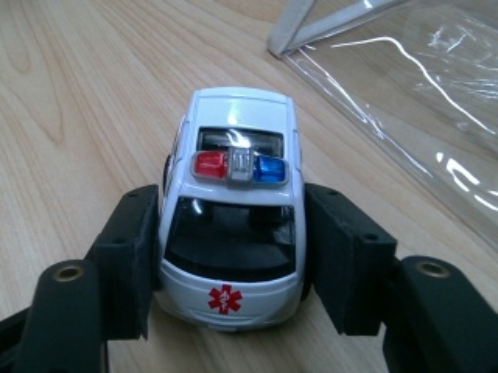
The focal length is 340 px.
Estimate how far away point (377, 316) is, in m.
0.07
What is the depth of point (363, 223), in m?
0.07
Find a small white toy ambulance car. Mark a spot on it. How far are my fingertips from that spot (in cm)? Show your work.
Where the fingertips would meet: pixel (228, 206), depth ≈ 11.2 cm
Small white toy ambulance car: pixel (231, 254), depth ≈ 7.6 cm
Ahead = object depth - fingertip depth = 7.6 - 11.2 = -3.6 cm
Right of the fingertips ≈ -0.2 cm
Down from the fingertips ≈ 0.9 cm
Distance = sqrt(ahead^2 + right^2 + down^2) = sqrt((-3.6)^2 + (-0.2)^2 + 0.9^2) = 3.7 cm
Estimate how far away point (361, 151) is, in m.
0.13
